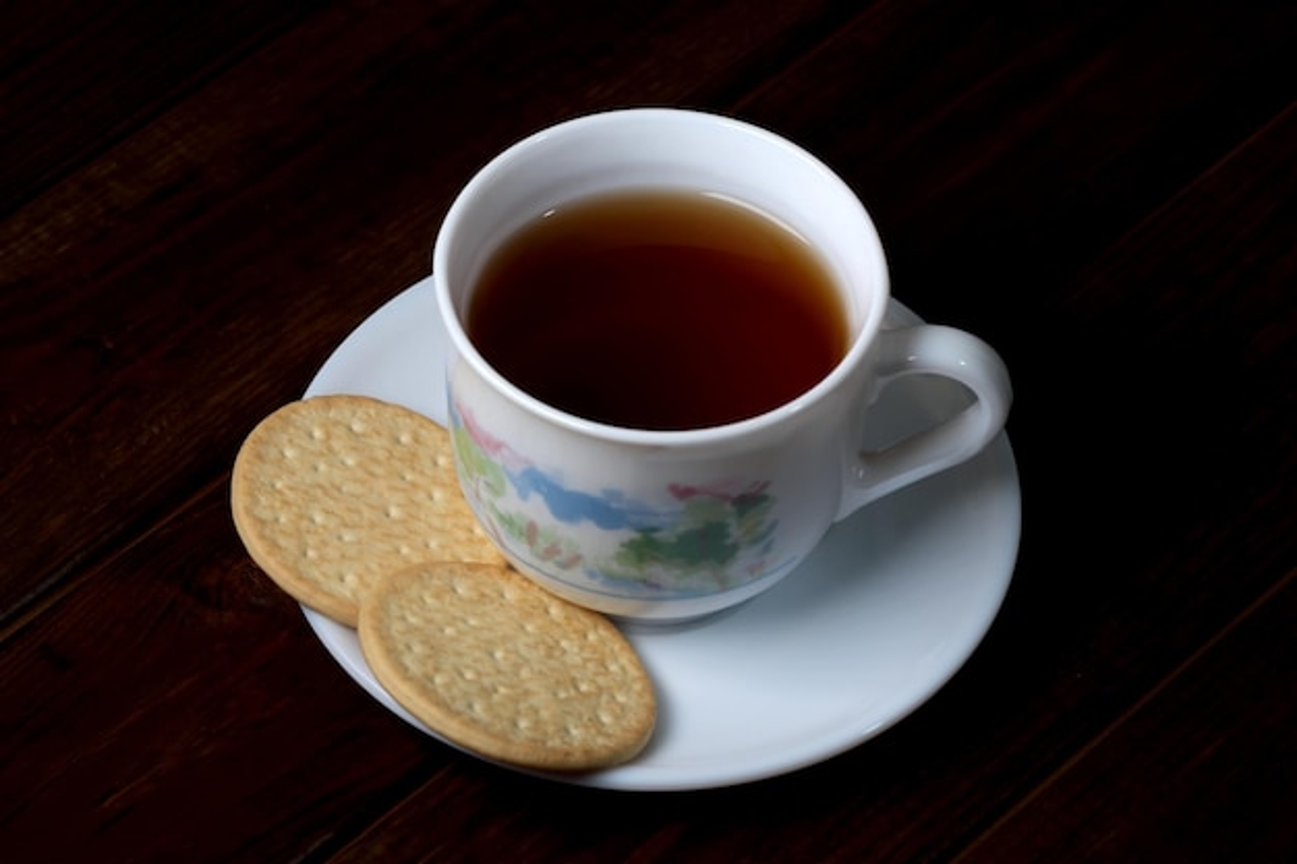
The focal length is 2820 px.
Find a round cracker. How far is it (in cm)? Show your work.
Position in the image: (508, 668)
Edges: (363, 606), (651, 730)
Span in pixels = √((651 - 363)² + (730 - 606)²) = 314 px
Physical span ≈ 5.8 cm
Distance = focal length × physical span / span in pixels = 2820 × 5.8 / 314 = 52.1 cm
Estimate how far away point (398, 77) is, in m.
0.654
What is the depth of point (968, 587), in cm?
54.8
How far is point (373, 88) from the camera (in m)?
0.651
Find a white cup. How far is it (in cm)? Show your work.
Position in the image: (711, 473)
Edges: (446, 224), (869, 502)
Span in pixels = √((869 - 446)² + (502 - 224)²) = 506 px
Physical span ≈ 9.3 cm
Distance = focal length × physical span / span in pixels = 2820 × 9.3 / 506 = 51.8 cm
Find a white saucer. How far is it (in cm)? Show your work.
Position in the image: (784, 635)
Edges: (311, 392), (970, 653)
Span in pixels = √((970 - 311)² + (653 - 392)²) = 709 px
Physical span ≈ 13.7 cm
Distance = focal length × physical span / span in pixels = 2820 × 13.7 / 709 = 54.5 cm
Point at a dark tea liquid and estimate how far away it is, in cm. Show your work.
Position in the image: (657, 311)
Edges: (475, 303), (844, 320)
Span in pixels = √((844 - 475)² + (320 - 303)²) = 369 px
Physical span ≈ 7.2 cm
Distance = focal length × physical span / span in pixels = 2820 × 7.2 / 369 = 55.0 cm
